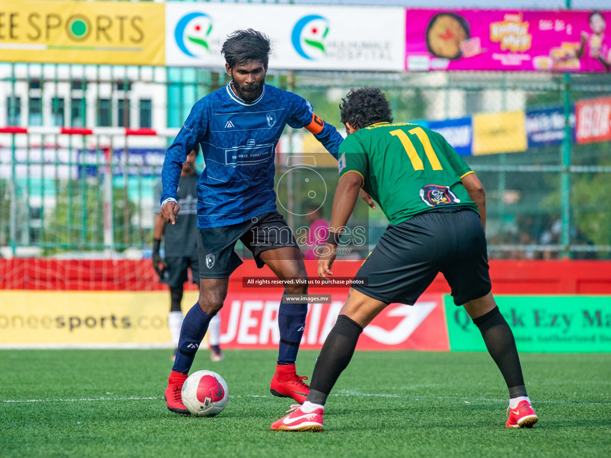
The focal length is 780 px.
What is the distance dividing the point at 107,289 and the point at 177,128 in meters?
2.76

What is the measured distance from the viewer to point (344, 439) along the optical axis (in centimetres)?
393

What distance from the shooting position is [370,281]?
411cm

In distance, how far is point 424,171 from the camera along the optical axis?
13.8 feet

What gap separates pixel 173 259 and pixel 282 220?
3.87 metres

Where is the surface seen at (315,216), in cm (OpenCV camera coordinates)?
(17, -22, 1327)

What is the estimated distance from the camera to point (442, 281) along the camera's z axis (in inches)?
489

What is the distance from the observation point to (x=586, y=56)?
1315 cm

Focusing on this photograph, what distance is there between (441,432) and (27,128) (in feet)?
30.2

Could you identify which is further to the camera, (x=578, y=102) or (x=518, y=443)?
(x=578, y=102)

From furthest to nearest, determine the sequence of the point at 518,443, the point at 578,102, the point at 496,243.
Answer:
the point at 578,102, the point at 496,243, the point at 518,443

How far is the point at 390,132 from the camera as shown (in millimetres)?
4242

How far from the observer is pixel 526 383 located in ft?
22.7

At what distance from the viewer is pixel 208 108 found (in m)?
4.93

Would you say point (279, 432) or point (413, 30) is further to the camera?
point (413, 30)

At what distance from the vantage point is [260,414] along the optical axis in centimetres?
488

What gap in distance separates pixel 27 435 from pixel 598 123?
19871mm

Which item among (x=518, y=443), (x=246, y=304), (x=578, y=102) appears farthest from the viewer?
(x=578, y=102)

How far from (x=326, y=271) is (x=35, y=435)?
172cm

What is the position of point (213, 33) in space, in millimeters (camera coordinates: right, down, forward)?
(-1463, -3104, 12410)

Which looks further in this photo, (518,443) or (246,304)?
(246,304)

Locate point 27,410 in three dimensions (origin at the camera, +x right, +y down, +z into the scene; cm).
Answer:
(-177, 116, 498)

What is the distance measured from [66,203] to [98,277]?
7.23 feet
